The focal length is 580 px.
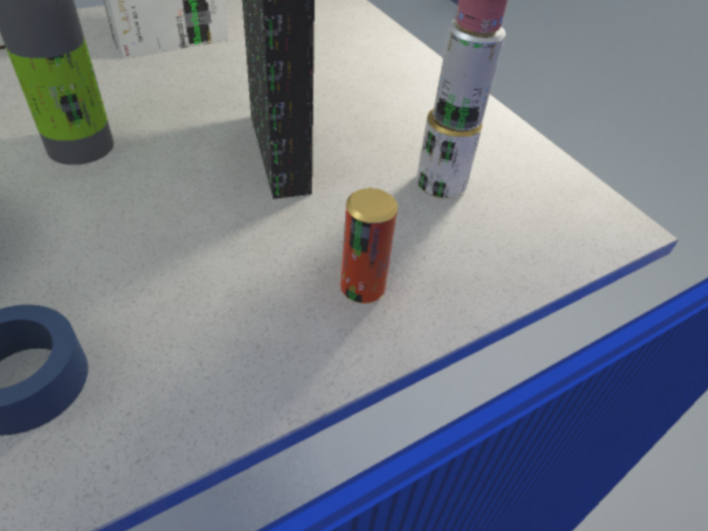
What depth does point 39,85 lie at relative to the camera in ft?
2.341

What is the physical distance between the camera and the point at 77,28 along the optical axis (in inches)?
27.68

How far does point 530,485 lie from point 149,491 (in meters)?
0.353

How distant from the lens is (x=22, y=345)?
0.591 meters

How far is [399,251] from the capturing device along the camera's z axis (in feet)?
2.384

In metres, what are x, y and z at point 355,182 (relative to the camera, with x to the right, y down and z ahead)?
(0.003, -0.117, 0.815)

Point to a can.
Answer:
(445, 159)

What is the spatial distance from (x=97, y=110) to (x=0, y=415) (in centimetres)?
43.0

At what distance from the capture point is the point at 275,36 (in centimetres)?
61.6

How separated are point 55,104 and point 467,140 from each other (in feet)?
1.704

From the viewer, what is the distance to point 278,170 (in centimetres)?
74.6

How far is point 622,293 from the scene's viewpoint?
1.986 metres

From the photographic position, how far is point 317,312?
0.652 metres

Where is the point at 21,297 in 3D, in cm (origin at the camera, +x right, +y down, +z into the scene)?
(-36.0, 3.5, 64.2)

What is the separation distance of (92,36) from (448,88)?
714 millimetres

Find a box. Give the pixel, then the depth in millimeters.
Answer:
[280,58], 635 millimeters
